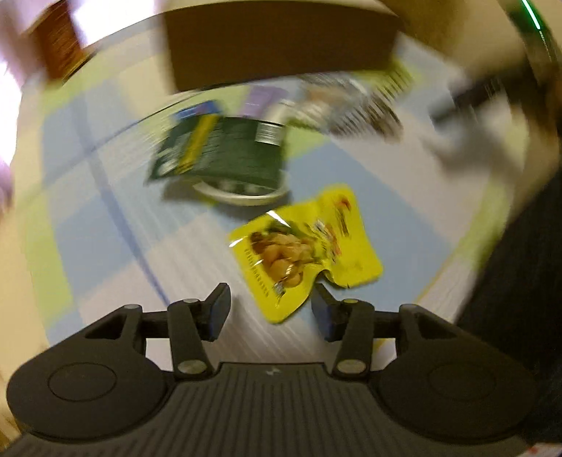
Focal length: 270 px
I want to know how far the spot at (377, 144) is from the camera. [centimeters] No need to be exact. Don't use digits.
twenty-nine centimetres
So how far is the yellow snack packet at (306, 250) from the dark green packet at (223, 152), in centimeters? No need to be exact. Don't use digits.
eleven centimetres
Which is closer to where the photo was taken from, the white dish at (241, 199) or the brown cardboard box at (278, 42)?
the white dish
